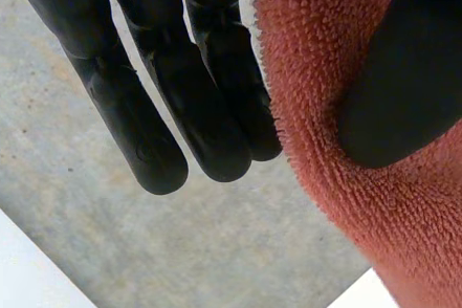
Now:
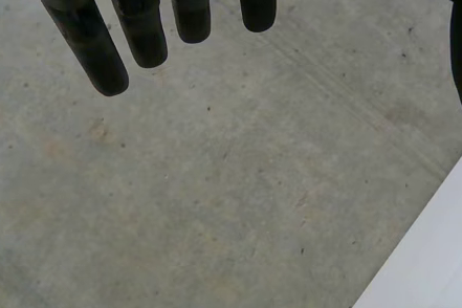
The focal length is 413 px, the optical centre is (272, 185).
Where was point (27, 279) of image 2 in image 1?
[113, 222]
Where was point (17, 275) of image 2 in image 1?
[106, 218]
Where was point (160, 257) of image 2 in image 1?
[215, 224]
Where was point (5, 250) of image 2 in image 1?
[100, 198]
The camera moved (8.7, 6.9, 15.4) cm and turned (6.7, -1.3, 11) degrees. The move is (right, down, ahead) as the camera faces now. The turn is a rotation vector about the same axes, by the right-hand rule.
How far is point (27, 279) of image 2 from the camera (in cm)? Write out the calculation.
In image 1: (113, 222)
Lens distortion: small
With the camera's turn undone = (113, 222) rotated by (-6.7, 1.3, -11) degrees = (135, 300)
Disparity in x = 135 - 27 = 108 px
Pixels from centre = 135 - 272 = -137 px
Depth = (focal length × move right - pixels from centre × move ahead) / disparity = (413 × 8.7 - (-137) × 15.4) / 108 = (3593.1 - (-2109.8)) / 108 = 5702.9 / 108 = 52.8 cm
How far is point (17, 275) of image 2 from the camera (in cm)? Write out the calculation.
In image 1: (106, 218)
Lens distortion: small
With the camera's turn undone = (106, 218) rotated by (-6.7, 1.3, -11) degrees = (128, 297)
Disparity in x = 128 - 17 = 111 px
Pixels from centre = 128 - 272 = -144 px
Depth = (focal length × move right - pixels from centre × move ahead) / disparity = (413 × 8.7 - (-144) × 15.4) / 111 = (3593.1 - (-2217.6)) / 111 = 5810.7 / 111 = 52.3 cm
